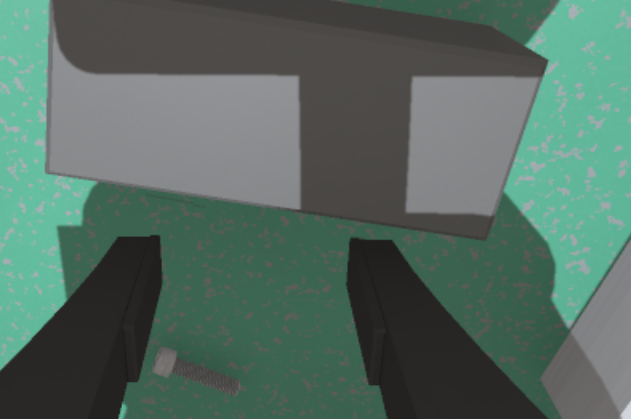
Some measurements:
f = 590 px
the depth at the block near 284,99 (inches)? 3.5 inches.
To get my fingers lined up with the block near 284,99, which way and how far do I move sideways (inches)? 0.2 inches right.
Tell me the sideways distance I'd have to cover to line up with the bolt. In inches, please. 0.6 inches left.
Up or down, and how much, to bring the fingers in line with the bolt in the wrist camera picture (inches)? 1.6 inches down.
